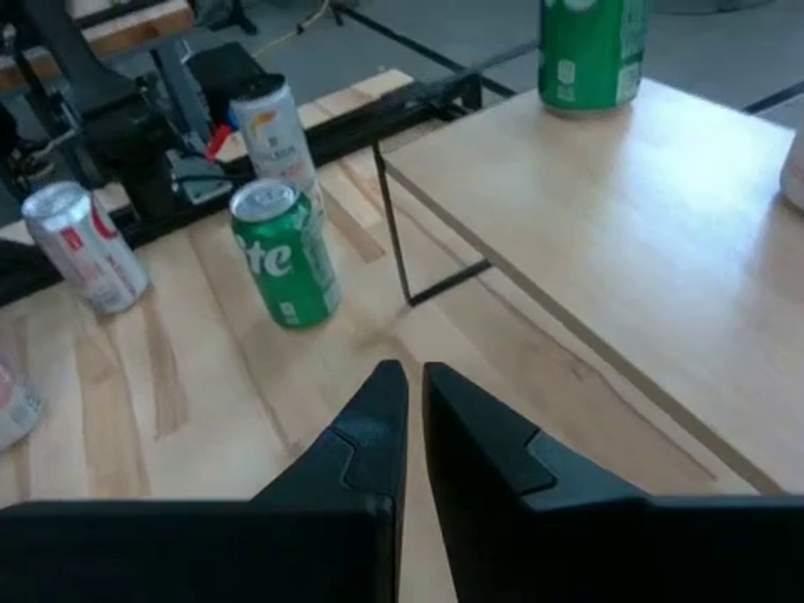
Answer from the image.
Query: Tell me which of the green can at pixel 593,30 and the red can at pixel 76,233 sits nearer to the lens.
Result: the green can
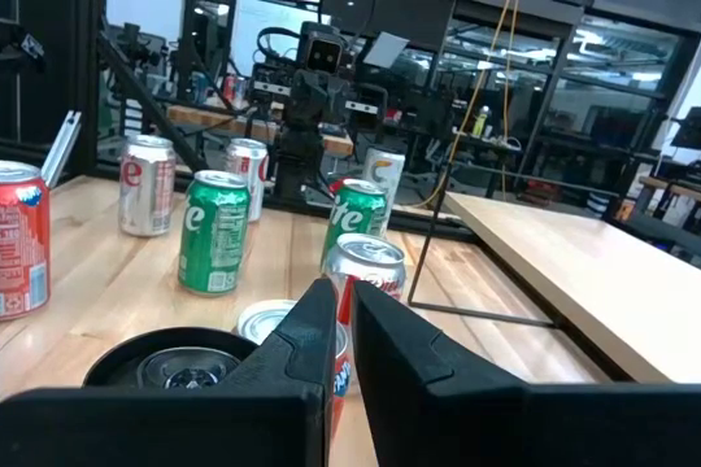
Query: Tell me which of the light wood board at pixel 641,300 and the tall silver can at pixel 148,156 sits nearer to the lens.
Result: the light wood board
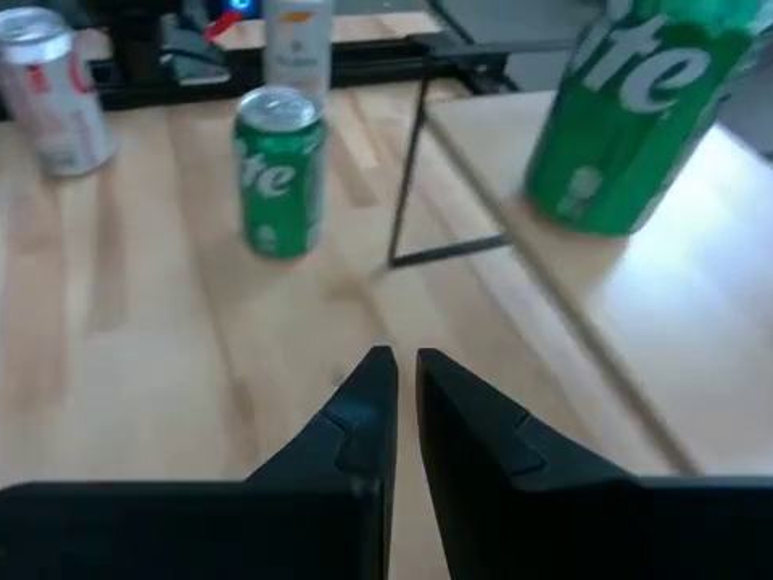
Query: Tell me which of the light wood board at pixel 701,308 and the green Sprite can at pixel 279,123 sits nearer to the lens.
Result: the light wood board
